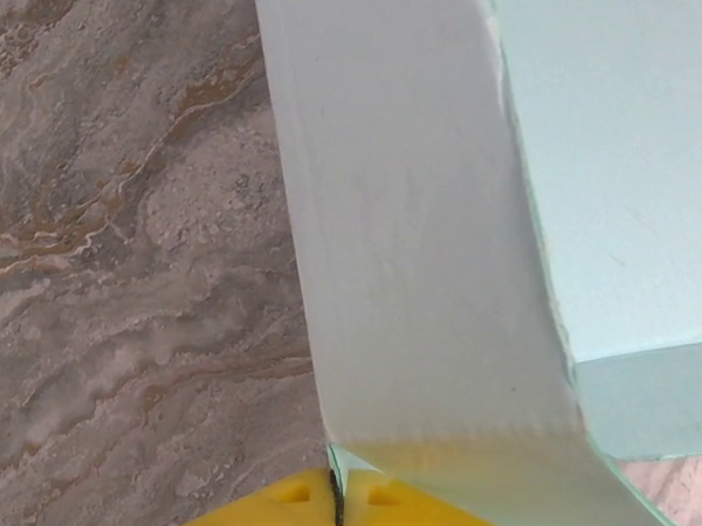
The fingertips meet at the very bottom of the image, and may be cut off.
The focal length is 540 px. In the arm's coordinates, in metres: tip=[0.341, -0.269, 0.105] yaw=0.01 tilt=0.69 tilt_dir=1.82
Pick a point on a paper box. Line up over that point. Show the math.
Paper box: pixel (435, 245)
Going straight down, the gripper lands at: (388, 464)
Offset right in the picture: about 0.018 m
Offset up in the picture: about 0.036 m
Picture right, in the arm's axes = (cos(yaw), sin(yaw)) = (cos(0.01), sin(0.01)) = (1.000, 0.010)
Picture up, in the arm's axes = (-sin(yaw), cos(yaw)) = (-0.010, 1.000)
Move = offset right * picture right + offset up * picture up = 0.018 * (1.000, 0.010) + 0.036 * (-0.010, 1.000) = (0.018, 0.036) m
New position = tip + move = (0.341, -0.269) + (0.018, 0.036) = (0.359, -0.233) m
Distance to move = sqrt(0.018^2 + 0.036^2) = 0.040 m
Already lined up (within 0.02 m)? 0.040 >= 0.02, so no
